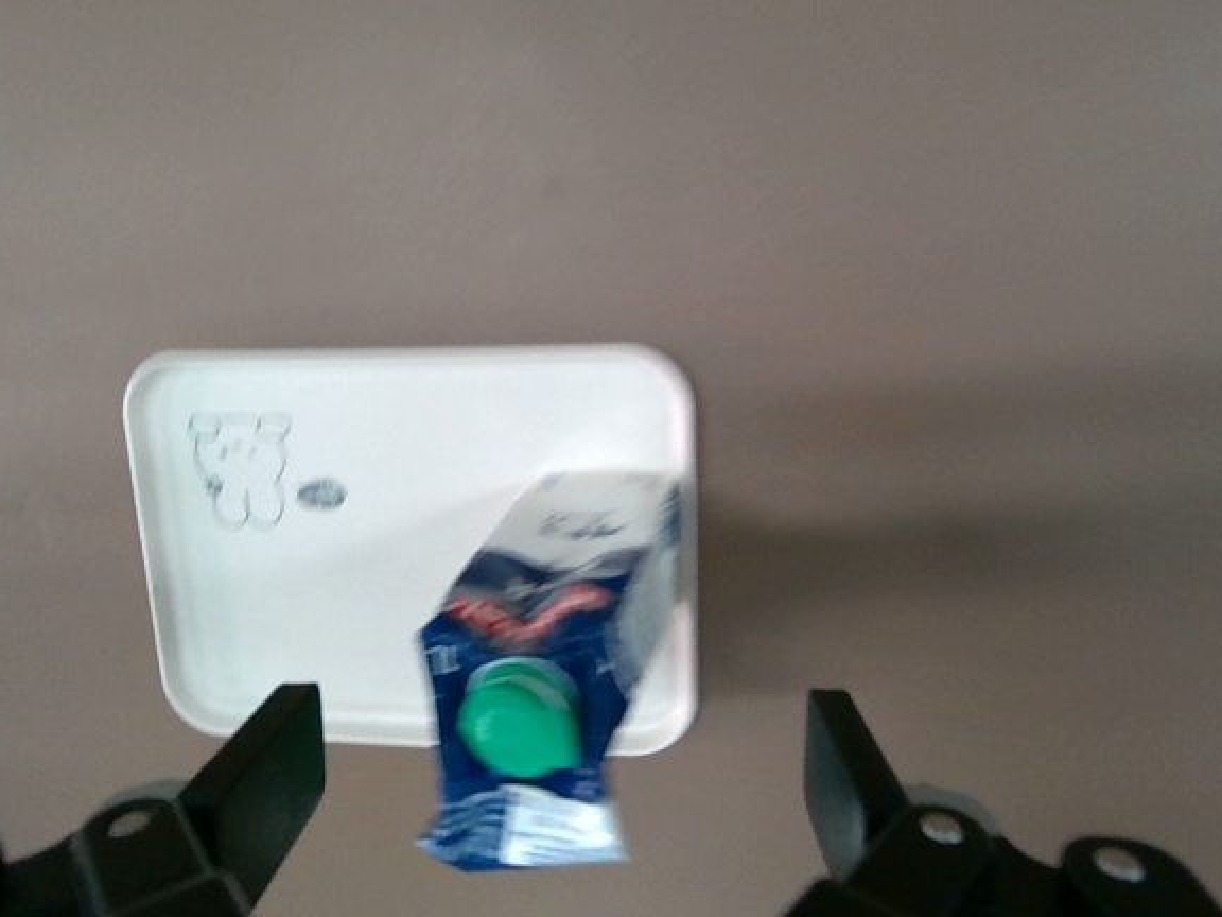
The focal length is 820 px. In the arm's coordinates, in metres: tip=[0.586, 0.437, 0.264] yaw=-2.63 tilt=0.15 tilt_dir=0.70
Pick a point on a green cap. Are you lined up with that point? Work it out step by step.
Green cap: pixel (516, 720)
Spot straight below the gripper: (671, 460)
Gap right in the image: about -0.027 m
Gap up in the image: about -0.034 m
Image right, in the arm's axes = (cos(yaw), sin(yaw)) = (cos(-2.63), sin(-2.63)) = (-0.872, -0.490)
Image up, in the arm's axes = (-sin(yaw), cos(yaw)) = (0.490, -0.872)
Move = gap right * image right + gap up * image up = -0.027 * (-0.872, -0.490) + (-0.034) * (0.490, -0.872) = (0.007, 0.043) m
New position = tip + move = (0.586, 0.437) + (0.007, 0.043) = (0.593, 0.480) m
Length of the move = sqrt(0.007^2 + 0.043^2) = 0.044 m
Lined up (within 0.02 m)? 0.044 >= 0.02, so no
